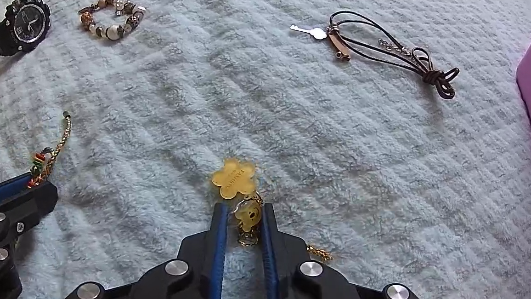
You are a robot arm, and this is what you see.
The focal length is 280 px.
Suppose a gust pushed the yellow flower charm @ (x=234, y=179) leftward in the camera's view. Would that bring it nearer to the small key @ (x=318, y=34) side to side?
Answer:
no
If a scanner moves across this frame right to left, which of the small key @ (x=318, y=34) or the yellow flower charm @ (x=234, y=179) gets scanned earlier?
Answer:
the small key
